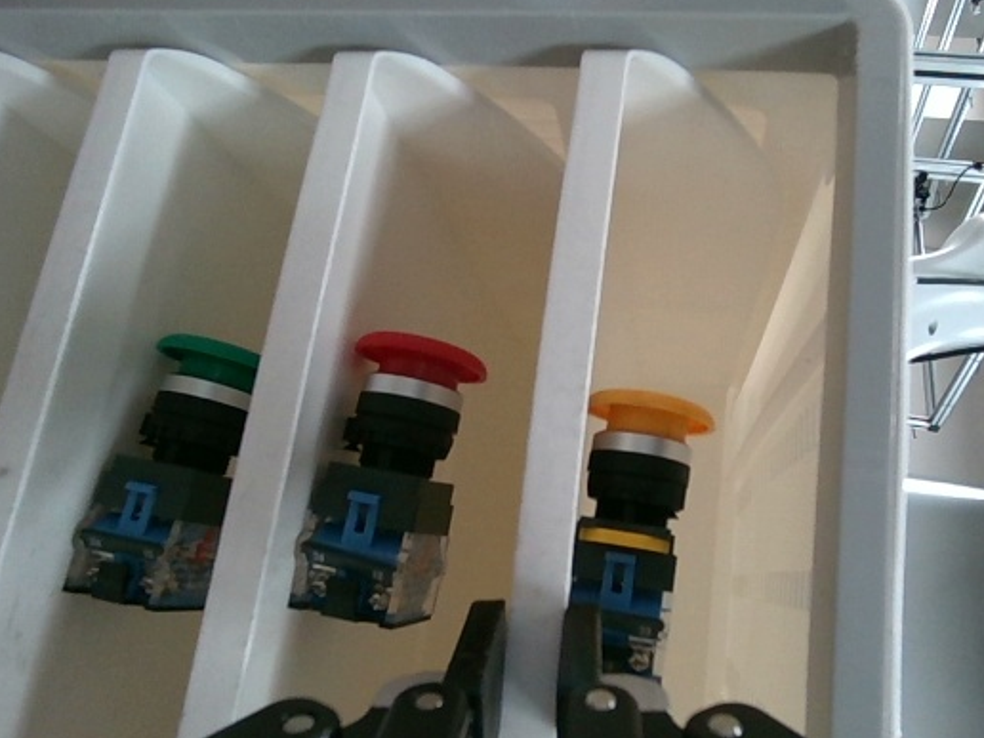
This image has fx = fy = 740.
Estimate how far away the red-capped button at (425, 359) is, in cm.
20.2
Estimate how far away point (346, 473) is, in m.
0.195
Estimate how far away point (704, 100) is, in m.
0.191
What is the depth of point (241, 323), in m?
0.256
